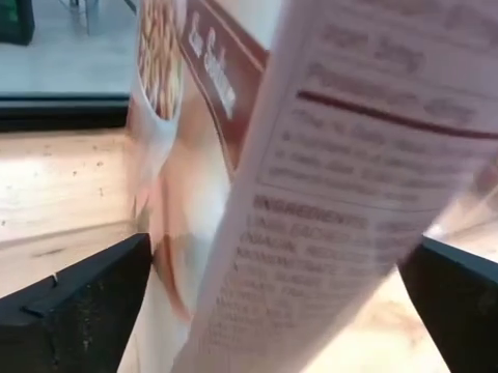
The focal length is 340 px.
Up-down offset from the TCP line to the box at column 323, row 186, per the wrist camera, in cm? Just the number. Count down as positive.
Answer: -3.6
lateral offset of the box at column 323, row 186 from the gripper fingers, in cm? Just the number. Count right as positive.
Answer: 0.4
